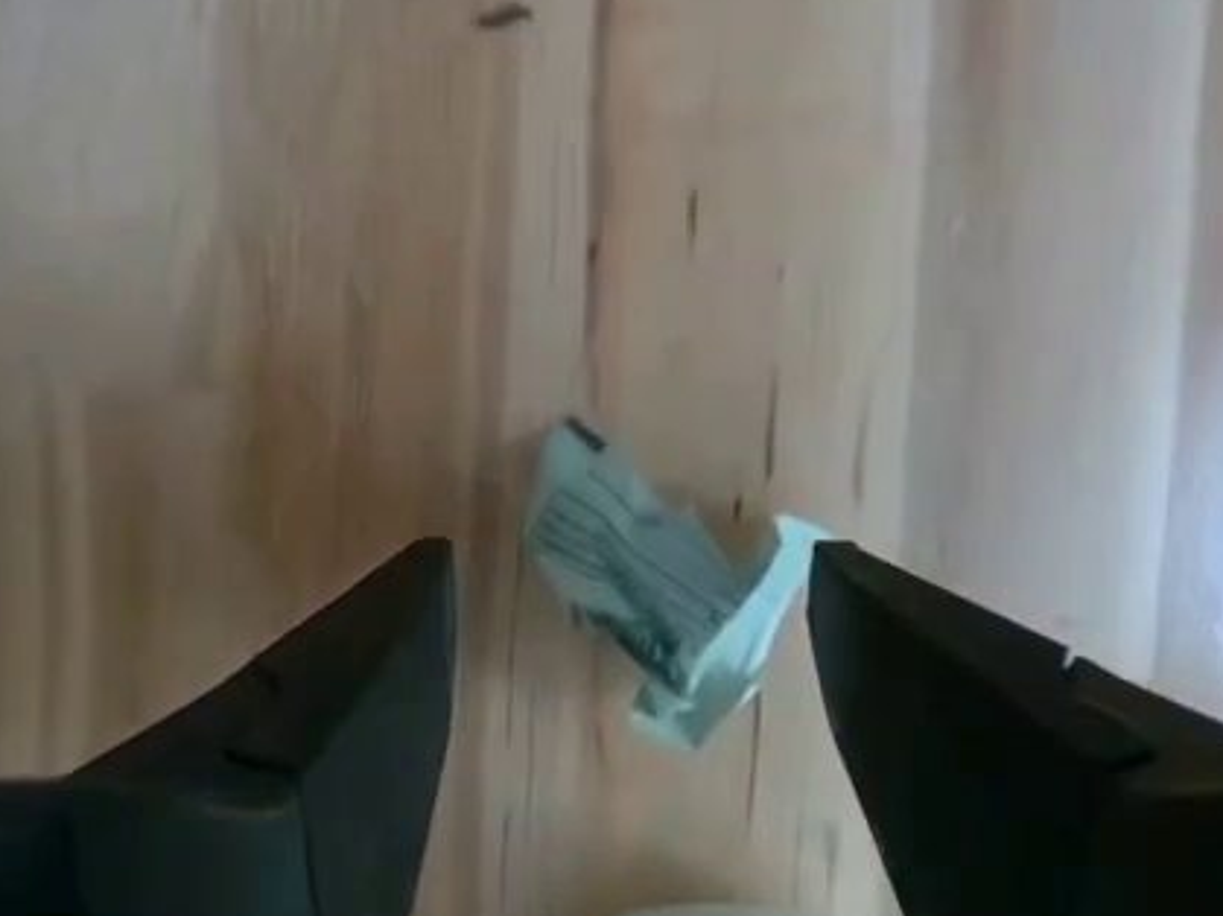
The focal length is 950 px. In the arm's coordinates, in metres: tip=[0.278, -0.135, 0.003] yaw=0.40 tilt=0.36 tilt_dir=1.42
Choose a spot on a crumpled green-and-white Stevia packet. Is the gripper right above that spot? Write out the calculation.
Crumpled green-and-white Stevia packet: pixel (664, 596)
Where the gripper would land: (626, 559)
Error right in the image: about 0.004 m
Error up in the image: about -0.005 m
Image right, in the arm's axes = (cos(yaw), sin(yaw)) = (cos(0.40), sin(0.40)) = (0.921, 0.389)
Image up, in the arm's axes = (-sin(yaw), cos(yaw)) = (-0.389, 0.921)
Move = error right * image right + error up * image up = 0.004 * (0.921, 0.389) + (-0.005) * (-0.389, 0.921) = (0.006, -0.003) m
Target = tip + move = (0.278, -0.135) + (0.006, -0.003) = (0.284, -0.138) m
Length of the move = sqrt(0.006^2 + (-0.003)^2) = 0.007 m
Lined up (within 0.02 m)? 0.007 < 0.02, so yes
